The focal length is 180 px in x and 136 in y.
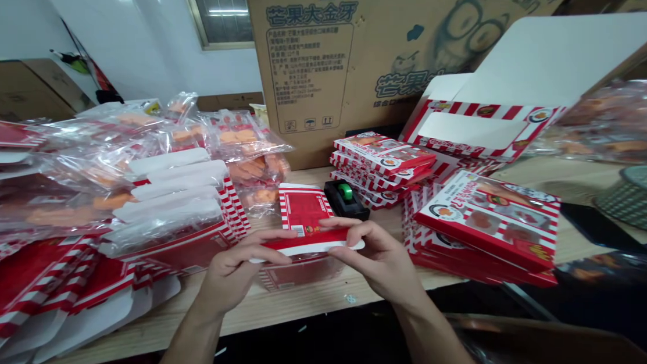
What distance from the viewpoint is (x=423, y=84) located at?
54.9cm

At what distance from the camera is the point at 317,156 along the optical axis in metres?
0.651

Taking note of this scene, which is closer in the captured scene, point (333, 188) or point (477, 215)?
point (477, 215)

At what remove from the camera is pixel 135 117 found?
0.380 metres

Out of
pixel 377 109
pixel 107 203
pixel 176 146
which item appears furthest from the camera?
pixel 377 109

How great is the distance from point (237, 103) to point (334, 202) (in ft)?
6.321

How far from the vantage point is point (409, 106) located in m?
0.589

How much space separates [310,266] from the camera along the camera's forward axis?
0.358m

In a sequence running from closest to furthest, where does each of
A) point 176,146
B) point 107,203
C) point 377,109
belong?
point 107,203 → point 176,146 → point 377,109

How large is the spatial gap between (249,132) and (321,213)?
32.0 centimetres

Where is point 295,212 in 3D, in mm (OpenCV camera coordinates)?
(-67, 97, 430)

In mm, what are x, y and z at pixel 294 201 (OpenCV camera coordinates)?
(-75, 64, 457)

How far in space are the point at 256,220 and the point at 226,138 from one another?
279mm

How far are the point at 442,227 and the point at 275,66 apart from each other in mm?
496

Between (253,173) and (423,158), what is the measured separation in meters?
0.406

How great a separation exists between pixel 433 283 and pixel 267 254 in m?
0.359

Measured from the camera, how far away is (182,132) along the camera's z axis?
393 mm

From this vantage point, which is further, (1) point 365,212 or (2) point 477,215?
(1) point 365,212

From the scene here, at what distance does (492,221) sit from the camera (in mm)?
310

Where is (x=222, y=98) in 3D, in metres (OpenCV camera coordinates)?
(-1.042, -1.159, 1.692)

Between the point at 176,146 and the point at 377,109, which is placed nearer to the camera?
the point at 176,146

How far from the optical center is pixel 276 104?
1.425 feet

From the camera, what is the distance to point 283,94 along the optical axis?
16.71 inches
